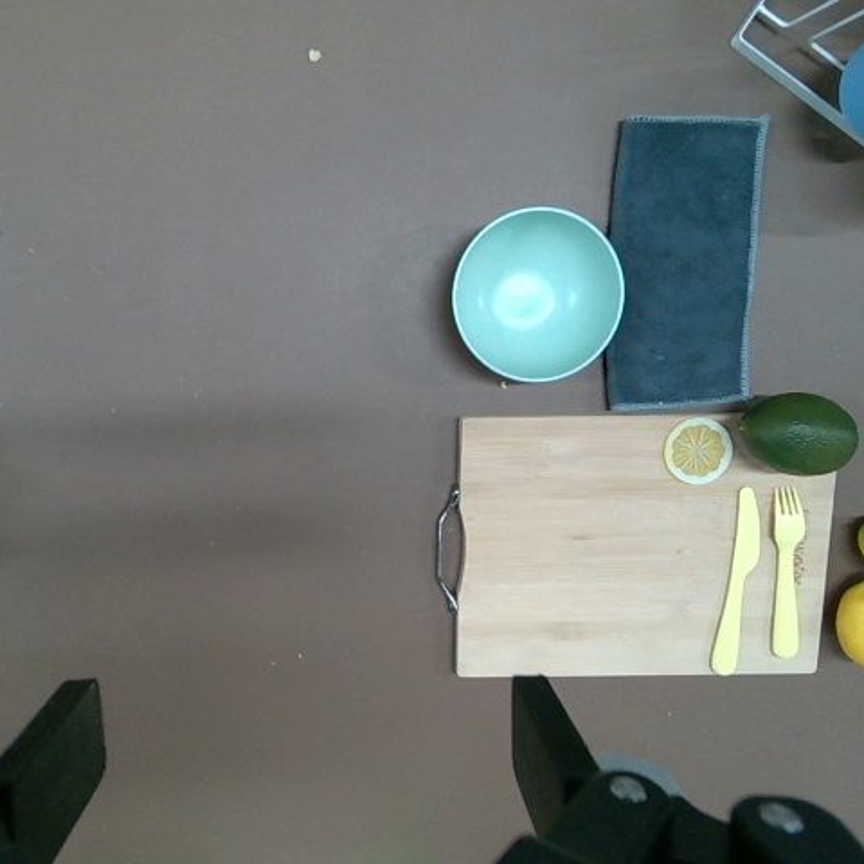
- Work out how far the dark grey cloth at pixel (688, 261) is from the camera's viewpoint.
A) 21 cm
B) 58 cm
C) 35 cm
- B
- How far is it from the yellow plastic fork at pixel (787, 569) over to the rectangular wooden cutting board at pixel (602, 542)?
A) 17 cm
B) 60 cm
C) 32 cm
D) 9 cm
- A
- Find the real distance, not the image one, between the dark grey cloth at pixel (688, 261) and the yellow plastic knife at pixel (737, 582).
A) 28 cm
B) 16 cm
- A
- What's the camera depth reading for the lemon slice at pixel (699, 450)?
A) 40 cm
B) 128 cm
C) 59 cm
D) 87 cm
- C
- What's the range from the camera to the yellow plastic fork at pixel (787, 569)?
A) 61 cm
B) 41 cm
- A
